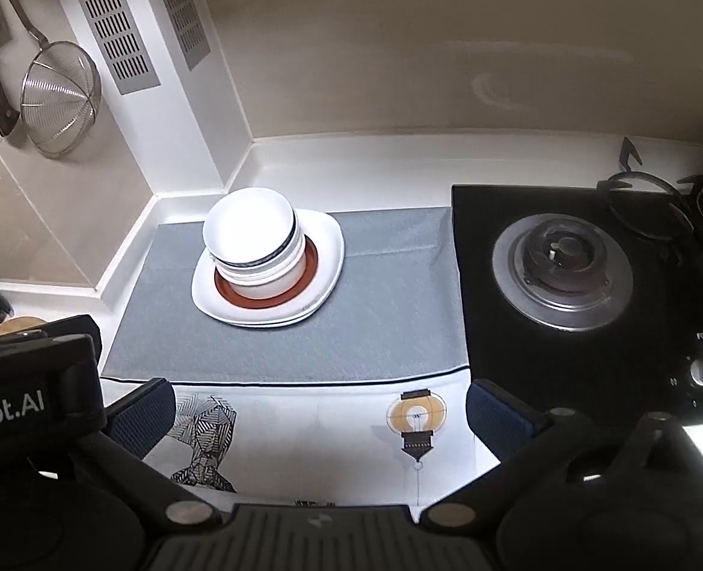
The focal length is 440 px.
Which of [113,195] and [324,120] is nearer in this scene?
[113,195]

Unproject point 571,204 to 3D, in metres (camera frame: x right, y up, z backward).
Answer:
(0.350, 0.125, -0.648)

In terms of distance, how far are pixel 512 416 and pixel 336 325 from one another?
47.2 centimetres

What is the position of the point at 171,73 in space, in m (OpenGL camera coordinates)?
(-0.251, 0.301, -0.554)

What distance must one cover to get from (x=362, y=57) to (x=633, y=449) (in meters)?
0.695

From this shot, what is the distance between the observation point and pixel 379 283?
60.3 cm

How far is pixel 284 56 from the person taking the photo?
25.82 inches

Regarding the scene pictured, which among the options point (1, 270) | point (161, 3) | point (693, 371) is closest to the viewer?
point (693, 371)

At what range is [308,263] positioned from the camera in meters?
0.610

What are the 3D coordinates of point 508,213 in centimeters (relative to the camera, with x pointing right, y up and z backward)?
(24.0, 10.9, -65.5)

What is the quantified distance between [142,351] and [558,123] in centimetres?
75.5

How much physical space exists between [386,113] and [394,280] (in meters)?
0.307

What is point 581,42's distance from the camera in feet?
1.830

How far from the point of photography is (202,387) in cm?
53.6

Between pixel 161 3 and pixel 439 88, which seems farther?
pixel 439 88

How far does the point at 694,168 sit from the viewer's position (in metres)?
0.629

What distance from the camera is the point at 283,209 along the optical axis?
560 millimetres

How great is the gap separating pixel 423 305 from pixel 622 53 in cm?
51.8

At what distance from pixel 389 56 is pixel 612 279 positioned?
465mm

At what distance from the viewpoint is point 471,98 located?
2.218 feet

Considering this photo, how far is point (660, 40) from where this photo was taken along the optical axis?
0.511m

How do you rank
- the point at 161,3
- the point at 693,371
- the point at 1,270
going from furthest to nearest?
the point at 1,270 > the point at 161,3 > the point at 693,371

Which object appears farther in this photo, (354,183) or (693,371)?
(354,183)
